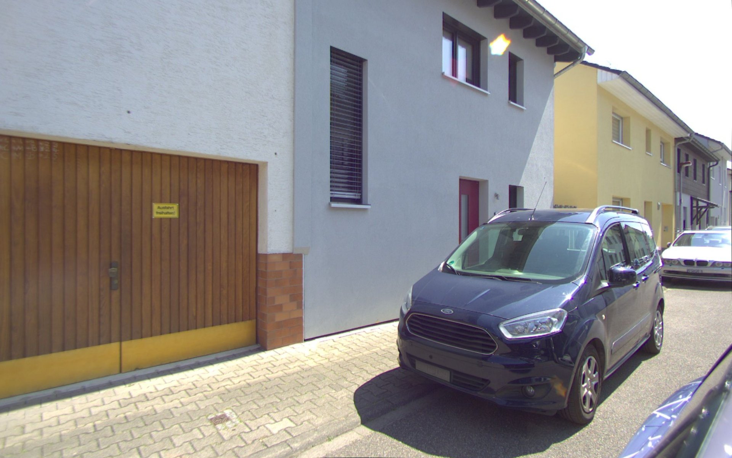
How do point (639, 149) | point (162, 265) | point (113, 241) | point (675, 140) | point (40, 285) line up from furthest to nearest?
point (675, 140)
point (639, 149)
point (162, 265)
point (113, 241)
point (40, 285)

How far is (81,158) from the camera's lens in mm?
3601

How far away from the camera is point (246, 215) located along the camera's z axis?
15.3 ft

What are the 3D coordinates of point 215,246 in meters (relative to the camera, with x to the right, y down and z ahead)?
(-1.69, 0.24, 4.40)

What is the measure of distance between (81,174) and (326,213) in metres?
2.68

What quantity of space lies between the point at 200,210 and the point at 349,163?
91.2 inches

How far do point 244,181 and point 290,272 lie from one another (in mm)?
1211

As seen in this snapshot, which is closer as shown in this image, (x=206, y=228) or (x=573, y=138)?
(x=206, y=228)

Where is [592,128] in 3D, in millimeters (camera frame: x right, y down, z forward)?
(6985, -2797, 11438)

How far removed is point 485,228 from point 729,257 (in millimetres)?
8999

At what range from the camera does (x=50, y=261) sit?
3424 mm

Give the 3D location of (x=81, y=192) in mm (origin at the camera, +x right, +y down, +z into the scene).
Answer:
(-2657, -291, 3594)

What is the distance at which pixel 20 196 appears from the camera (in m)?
3.29

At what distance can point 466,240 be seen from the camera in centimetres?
454

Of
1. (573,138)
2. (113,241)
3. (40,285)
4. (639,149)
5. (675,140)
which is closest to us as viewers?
(40,285)

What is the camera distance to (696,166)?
21.5 metres

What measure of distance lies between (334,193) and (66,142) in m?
2.99

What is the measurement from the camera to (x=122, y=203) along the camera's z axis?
3.81m

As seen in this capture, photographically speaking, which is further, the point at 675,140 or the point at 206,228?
the point at 675,140

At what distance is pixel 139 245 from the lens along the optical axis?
3883 mm

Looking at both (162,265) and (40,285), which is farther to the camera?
(162,265)

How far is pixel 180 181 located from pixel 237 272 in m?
1.19

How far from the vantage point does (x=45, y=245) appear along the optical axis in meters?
3.41
